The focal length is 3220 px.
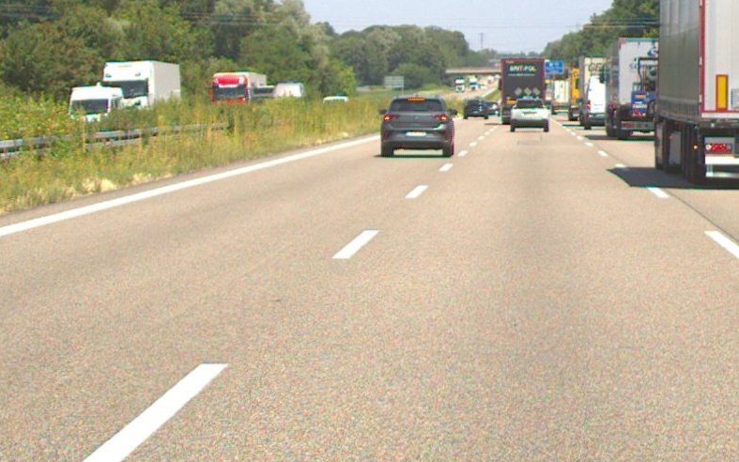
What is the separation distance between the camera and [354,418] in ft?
49.6

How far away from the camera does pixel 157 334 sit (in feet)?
66.3

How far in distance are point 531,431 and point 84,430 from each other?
2.00 meters

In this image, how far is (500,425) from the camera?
1464 centimetres

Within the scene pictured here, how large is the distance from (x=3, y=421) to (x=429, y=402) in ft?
6.93

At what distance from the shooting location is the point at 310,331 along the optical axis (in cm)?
2033

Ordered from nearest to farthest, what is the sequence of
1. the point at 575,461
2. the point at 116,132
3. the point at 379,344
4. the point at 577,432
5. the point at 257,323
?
1. the point at 575,461
2. the point at 577,432
3. the point at 379,344
4. the point at 257,323
5. the point at 116,132

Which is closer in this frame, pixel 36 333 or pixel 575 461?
pixel 575 461

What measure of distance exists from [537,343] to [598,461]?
6.26 metres

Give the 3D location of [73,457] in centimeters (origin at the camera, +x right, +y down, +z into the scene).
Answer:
(-122, 93, 1343)

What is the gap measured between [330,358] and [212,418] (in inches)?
138

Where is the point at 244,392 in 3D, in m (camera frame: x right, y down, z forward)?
(-0.63, 0.81, 16.25)

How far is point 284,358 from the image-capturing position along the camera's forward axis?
18.5 m

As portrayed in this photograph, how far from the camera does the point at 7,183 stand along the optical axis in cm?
4091

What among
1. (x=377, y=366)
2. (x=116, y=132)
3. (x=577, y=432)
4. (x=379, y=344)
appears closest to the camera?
(x=577, y=432)

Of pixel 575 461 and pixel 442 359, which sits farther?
pixel 442 359

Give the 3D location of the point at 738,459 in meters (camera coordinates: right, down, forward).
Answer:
(1.53, 0.94, 13.35)

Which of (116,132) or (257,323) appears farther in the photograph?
(116,132)

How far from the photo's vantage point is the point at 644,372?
17.5 metres

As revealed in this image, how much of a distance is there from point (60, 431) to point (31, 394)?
1628 mm

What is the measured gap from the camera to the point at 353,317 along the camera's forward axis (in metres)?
21.4

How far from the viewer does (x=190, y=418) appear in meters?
15.1

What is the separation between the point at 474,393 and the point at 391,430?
1677 mm
